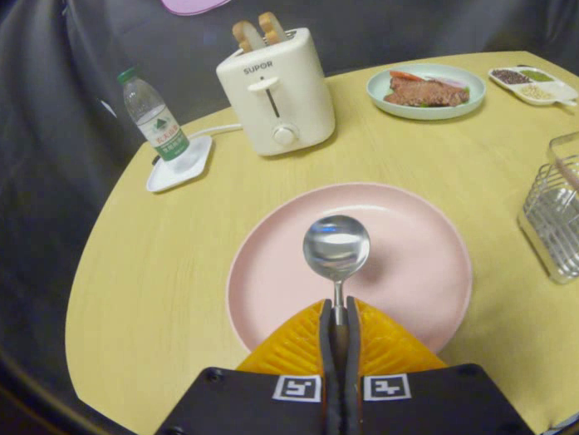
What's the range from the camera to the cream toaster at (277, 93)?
about 29.7 centimeters
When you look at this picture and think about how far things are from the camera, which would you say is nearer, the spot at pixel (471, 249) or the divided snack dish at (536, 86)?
the spot at pixel (471, 249)
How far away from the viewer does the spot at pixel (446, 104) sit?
about 29.5 centimeters
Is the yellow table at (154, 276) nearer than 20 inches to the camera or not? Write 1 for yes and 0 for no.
1
